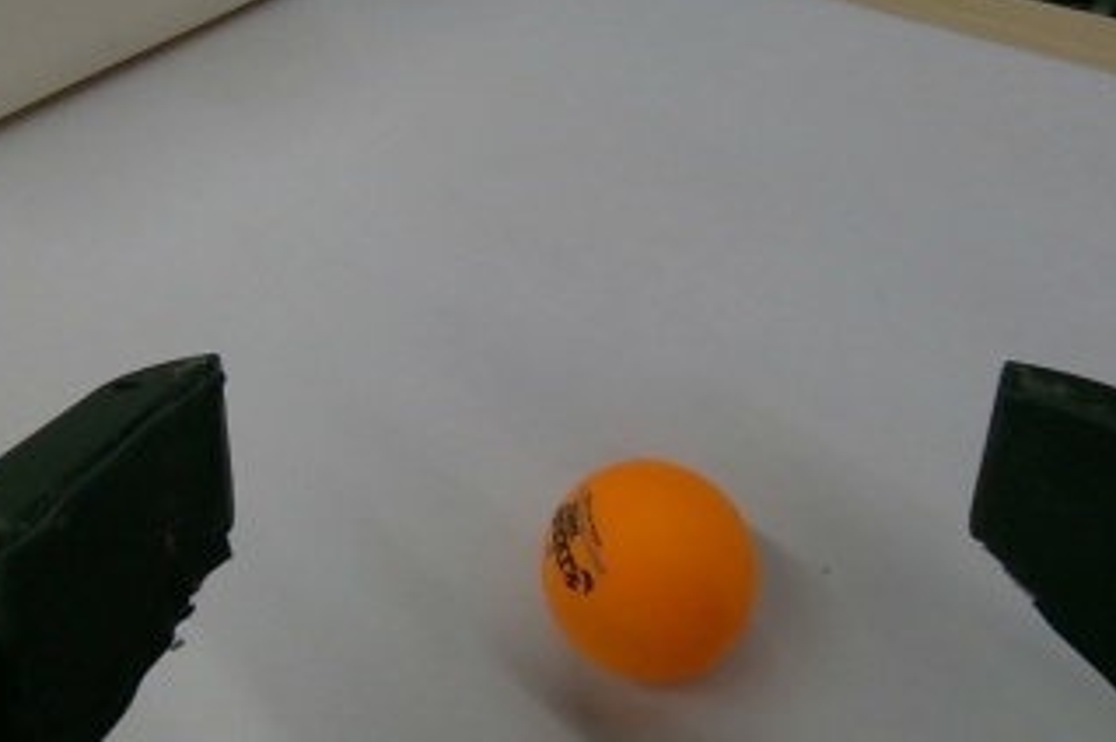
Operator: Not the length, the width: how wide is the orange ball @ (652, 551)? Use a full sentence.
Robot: Width-wise, the orange ball @ (652, 551) comes in at 3.7 centimeters.
